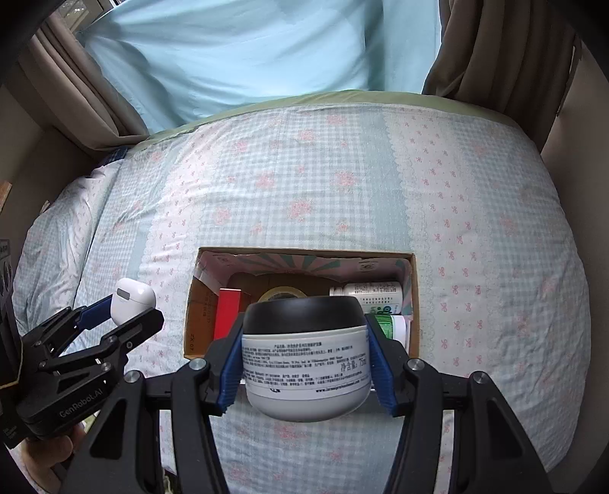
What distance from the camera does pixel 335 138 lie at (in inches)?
19.08

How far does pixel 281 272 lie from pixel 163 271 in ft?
0.954

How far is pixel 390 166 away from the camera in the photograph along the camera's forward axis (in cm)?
43.3

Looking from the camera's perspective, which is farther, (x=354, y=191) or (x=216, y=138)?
(x=216, y=138)

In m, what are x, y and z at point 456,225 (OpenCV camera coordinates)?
(0.282, -0.065, 0.366)

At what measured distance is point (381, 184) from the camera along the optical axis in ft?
1.390

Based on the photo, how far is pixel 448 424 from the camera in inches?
10.11

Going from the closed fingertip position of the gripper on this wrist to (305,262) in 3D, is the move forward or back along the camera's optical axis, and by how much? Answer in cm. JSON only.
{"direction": "forward", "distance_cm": 20.6}

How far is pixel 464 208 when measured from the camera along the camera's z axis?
372 mm

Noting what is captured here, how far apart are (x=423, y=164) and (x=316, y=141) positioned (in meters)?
0.245

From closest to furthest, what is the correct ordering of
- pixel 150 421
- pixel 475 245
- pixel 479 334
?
pixel 150 421, pixel 479 334, pixel 475 245

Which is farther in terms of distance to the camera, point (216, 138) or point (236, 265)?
point (216, 138)

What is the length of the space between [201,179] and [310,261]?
0.398 m

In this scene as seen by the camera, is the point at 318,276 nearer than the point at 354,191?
Yes

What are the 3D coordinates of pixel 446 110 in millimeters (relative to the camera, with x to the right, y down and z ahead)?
(390, -414, 455)

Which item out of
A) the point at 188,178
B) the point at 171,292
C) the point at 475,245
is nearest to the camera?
the point at 475,245

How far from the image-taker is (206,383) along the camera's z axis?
0.070 metres

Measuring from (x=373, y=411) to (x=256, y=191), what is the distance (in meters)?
0.474

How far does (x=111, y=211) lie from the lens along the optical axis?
0.607 m

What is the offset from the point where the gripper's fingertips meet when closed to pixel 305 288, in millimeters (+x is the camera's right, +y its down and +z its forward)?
(0, 10, 257)

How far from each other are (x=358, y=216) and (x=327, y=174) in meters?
0.118

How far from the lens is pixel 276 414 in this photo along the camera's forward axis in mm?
78

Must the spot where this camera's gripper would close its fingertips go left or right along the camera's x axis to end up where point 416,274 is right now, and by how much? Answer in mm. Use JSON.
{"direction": "right", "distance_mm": 138}

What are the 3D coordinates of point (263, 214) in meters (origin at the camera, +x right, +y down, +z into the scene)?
(-0.083, -0.090, 0.453)

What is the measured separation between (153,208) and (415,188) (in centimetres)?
65.3

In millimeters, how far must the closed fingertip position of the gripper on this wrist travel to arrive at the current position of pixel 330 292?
214

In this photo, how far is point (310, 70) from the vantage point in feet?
2.182
